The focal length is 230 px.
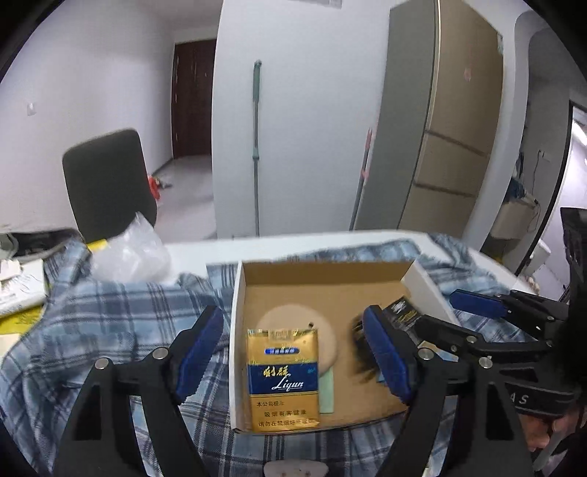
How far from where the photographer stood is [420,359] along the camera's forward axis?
68 millimetres

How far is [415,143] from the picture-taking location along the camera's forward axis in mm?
834

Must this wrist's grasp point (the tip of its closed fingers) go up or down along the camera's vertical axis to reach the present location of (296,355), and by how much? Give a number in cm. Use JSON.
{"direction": "down", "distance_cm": 4.9}

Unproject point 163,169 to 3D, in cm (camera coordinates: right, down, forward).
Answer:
(-205.1, -123.4, 298.1)

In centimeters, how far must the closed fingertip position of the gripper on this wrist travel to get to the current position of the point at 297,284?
15.8

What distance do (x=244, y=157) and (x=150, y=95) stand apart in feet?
8.015

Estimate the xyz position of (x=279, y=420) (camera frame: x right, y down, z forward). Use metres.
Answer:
(-0.010, 0.133, 0.137)

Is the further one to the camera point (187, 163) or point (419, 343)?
point (187, 163)

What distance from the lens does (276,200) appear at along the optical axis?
136.2cm

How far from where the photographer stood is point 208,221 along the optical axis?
189.6 cm

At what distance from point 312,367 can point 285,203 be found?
128.1 centimetres

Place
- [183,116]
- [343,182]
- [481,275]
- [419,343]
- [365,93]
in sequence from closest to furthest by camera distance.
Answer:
1. [419,343]
2. [481,275]
3. [365,93]
4. [343,182]
5. [183,116]

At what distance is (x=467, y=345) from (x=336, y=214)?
4.680 ft

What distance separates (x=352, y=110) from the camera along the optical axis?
109.1 cm

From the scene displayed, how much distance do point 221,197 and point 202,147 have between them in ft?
9.036

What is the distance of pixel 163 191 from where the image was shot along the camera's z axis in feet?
7.693

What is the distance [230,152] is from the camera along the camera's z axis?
1.148 m

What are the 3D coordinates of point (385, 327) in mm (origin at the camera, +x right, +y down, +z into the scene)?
(42, 36, 93)

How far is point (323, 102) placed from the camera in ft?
3.458

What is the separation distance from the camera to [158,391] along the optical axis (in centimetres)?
5.2

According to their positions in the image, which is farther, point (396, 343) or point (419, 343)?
point (419, 343)

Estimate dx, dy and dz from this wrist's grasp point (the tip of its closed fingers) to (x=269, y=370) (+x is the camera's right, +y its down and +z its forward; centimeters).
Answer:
(-1.8, 5.9, 2.4)

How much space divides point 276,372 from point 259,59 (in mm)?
1302

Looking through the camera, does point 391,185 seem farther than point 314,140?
No

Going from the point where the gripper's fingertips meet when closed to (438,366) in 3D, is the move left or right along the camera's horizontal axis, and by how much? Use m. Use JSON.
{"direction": "right", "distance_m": 0.054}

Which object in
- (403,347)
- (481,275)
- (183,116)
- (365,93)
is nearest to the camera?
(403,347)

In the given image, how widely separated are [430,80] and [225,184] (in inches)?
47.92
